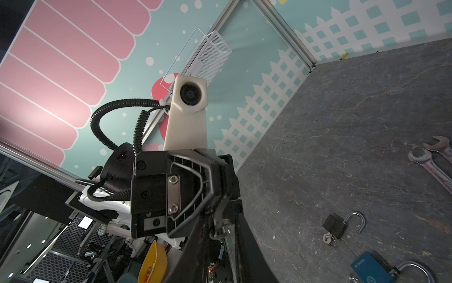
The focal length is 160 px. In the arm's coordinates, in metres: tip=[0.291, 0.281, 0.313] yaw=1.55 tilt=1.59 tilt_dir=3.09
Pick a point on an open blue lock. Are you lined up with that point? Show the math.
Open blue lock: at (369, 267)
Going straight down, the gripper lands at: (220, 225)
Error right in the picture ≈ 0.008 m
Error up in the picture ≈ 0.070 m, after correcting for the viewing angle (in raw pixels, the point is below the landing spot)
Picture right, in the arm's axes = (cos(yaw), sin(yaw)) = (cos(1.55), sin(1.55)) = (0.021, 1.000)
Picture up, in the arm's axes = (-sin(yaw), cos(yaw)) = (-1.000, 0.021)
Move = error right * picture right + error up * picture up = 0.008 * (0.021, 1.000) + 0.070 * (-1.000, 0.021) = (-0.070, 0.009) m
Target = tip + move = (0.291, 0.281) + (-0.070, 0.009) = (0.221, 0.290) m
Length of the move = sqrt((-0.070)^2 + 0.009^2) = 0.071 m
Lined up (within 0.02 m)? 0.071 >= 0.02, so no
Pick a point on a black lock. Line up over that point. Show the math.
Black lock: at (335, 225)
Going straight down, the gripper lands at: (220, 225)
Error right in the picture ≈ 0.001 m
Error up in the picture ≈ 0.139 m
Picture right, in the arm's axes = (cos(yaw), sin(yaw)) = (cos(1.55), sin(1.55)) = (0.021, 1.000)
Picture up, in the arm's axes = (-sin(yaw), cos(yaw)) = (-1.000, 0.021)
Move = error right * picture right + error up * picture up = 0.001 * (0.021, 1.000) + 0.139 * (-1.000, 0.021) = (-0.139, 0.004) m
Target = tip + move = (0.291, 0.281) + (-0.139, 0.004) = (0.152, 0.285) m
Length of the move = sqrt((-0.139)^2 + 0.004^2) = 0.139 m
Already lined up (within 0.02 m)? 0.139 >= 0.02, so no
